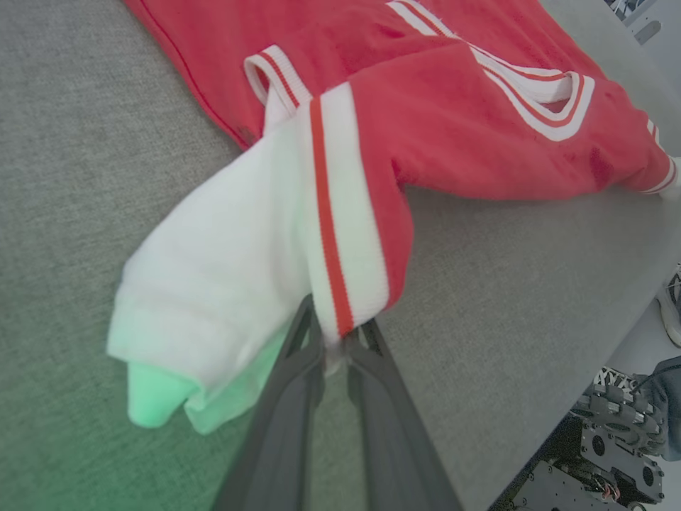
Prompt: Check whether the surface at x=249, y=52 lies at a greater depth than the surface at x=105, y=255. Yes or no?
Response: yes

Prompt: Check whether the surface at x=496, y=379 lies at a greater depth than the surface at x=7, y=391. Yes or no?
Response: yes

Prompt: Check whether the surface at x=121, y=241 lies at a greater depth than the surface at x=543, y=355. Yes or no?
Response: no

Prompt: How much distance separates the camera from the surface at x=71, y=279?
Response: 10.6 cm

